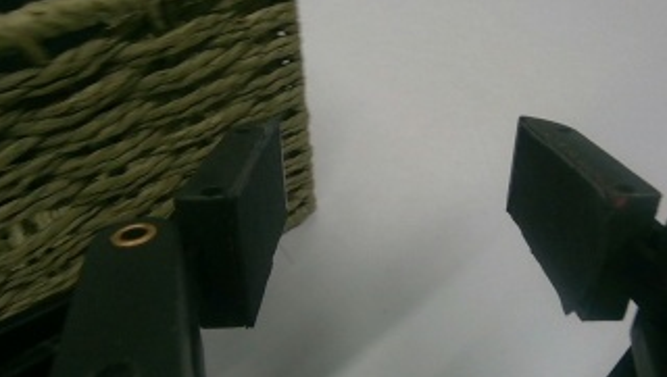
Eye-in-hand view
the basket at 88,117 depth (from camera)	11.0 cm.
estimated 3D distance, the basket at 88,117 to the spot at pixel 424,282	12.9 cm.
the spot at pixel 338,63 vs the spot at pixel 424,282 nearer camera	The spot at pixel 424,282.
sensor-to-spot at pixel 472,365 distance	16.0 cm.
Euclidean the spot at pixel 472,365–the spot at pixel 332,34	20.6 cm.
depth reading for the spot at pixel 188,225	8.0 cm.
